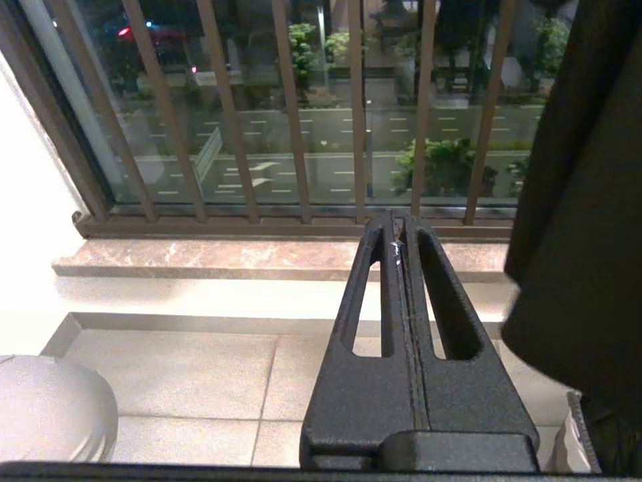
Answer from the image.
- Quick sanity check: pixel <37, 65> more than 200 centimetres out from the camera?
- No
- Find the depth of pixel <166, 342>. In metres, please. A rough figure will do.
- 1.22 metres from the camera.
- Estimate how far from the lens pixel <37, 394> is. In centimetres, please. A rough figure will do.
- I'd say 42 centimetres.
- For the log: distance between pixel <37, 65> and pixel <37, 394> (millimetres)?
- Straight line: 764 millimetres.
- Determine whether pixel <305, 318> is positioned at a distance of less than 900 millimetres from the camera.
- No
